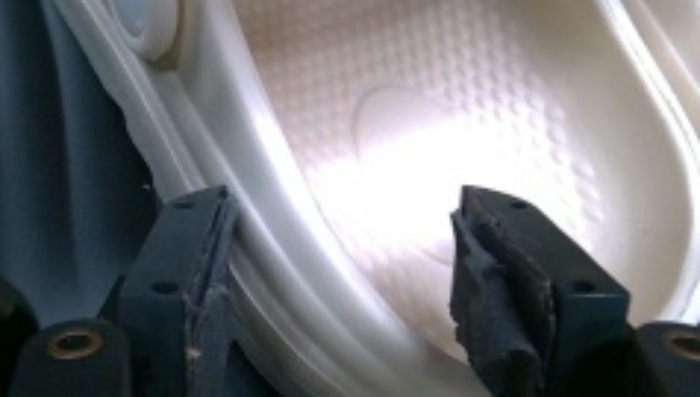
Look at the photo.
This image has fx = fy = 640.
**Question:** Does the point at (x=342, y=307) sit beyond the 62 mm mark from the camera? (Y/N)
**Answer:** Y

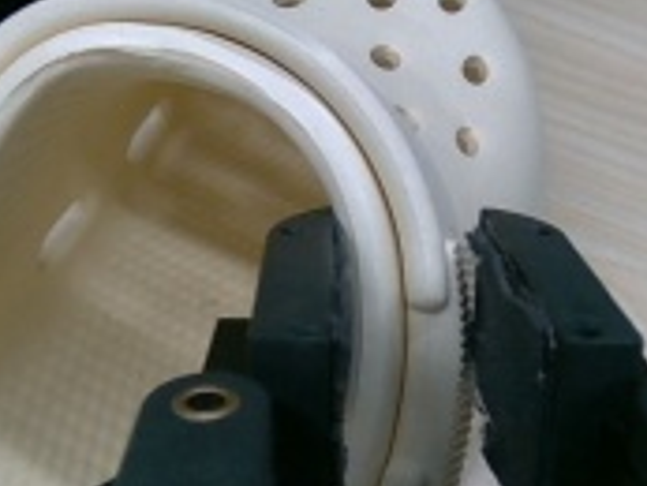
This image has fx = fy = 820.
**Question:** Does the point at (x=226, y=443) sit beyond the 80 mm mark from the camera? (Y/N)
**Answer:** N

